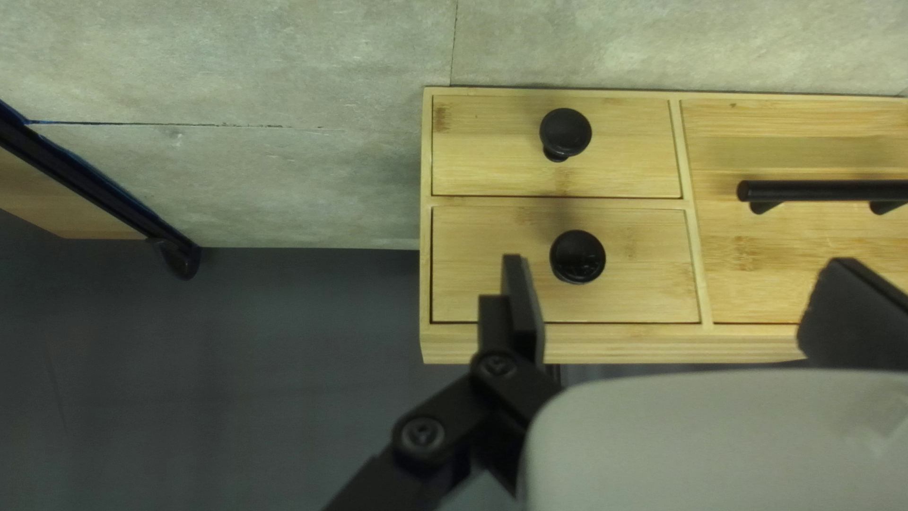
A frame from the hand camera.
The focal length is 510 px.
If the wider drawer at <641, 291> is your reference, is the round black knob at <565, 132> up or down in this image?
up
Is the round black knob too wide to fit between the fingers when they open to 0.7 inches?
Yes
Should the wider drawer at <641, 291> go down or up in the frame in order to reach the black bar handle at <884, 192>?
up
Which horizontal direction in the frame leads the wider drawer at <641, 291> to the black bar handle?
right
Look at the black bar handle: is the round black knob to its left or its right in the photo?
left
